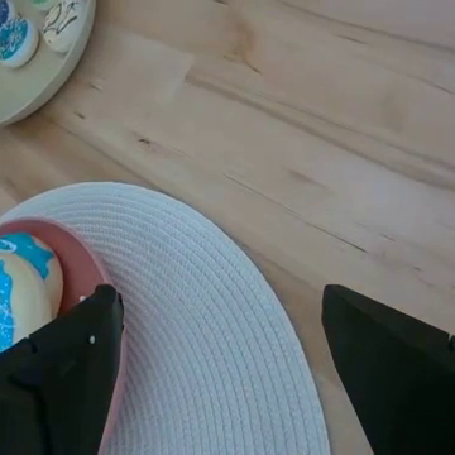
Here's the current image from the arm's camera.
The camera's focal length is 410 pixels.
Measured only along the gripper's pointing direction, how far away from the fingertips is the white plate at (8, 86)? Approx. 32.6cm.
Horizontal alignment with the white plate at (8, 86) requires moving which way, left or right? Left.
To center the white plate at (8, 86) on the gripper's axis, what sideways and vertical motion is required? 18.2cm to the left, then 4.8cm up.
